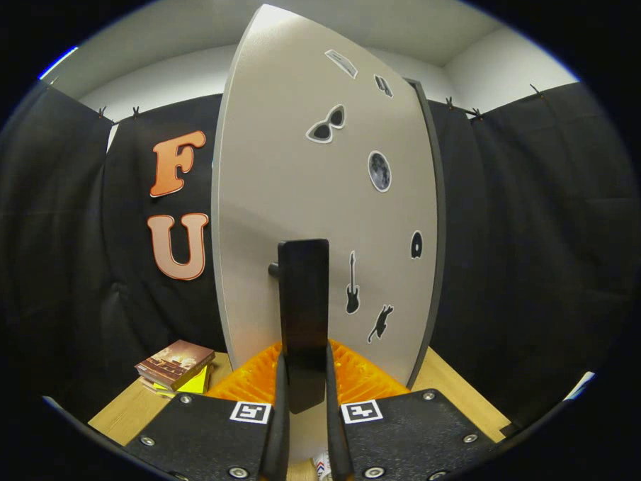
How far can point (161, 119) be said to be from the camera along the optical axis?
70.9cm

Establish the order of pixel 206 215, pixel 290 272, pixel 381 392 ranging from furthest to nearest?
pixel 206 215 > pixel 290 272 > pixel 381 392

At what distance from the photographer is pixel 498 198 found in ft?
2.531

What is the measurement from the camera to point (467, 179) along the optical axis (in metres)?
0.782

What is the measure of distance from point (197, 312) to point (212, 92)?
1.066m

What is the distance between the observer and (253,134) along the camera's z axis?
135 mm

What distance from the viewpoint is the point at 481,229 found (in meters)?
0.791

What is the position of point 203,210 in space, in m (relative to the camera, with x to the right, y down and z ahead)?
(-0.391, -0.118, 0.706)

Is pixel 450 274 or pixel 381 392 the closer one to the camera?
pixel 381 392

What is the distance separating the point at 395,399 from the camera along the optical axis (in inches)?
2.66

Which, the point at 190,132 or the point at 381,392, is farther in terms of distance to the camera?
the point at 190,132

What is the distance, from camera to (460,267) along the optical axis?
80.1 cm

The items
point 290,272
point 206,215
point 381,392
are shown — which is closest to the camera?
point 381,392

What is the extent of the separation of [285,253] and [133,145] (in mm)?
1113

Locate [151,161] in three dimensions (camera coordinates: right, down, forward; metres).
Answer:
(-0.668, -0.370, 0.698)

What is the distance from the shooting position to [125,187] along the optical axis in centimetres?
69.1

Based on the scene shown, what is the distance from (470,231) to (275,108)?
0.912 m

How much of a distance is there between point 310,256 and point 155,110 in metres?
1.212

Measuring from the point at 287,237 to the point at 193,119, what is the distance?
36.69 inches

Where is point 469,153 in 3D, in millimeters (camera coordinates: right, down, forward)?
(640, -430, 778)

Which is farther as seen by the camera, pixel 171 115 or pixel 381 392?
pixel 171 115

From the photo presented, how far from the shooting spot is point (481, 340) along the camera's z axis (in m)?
0.790

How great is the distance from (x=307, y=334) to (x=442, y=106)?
45.65 inches
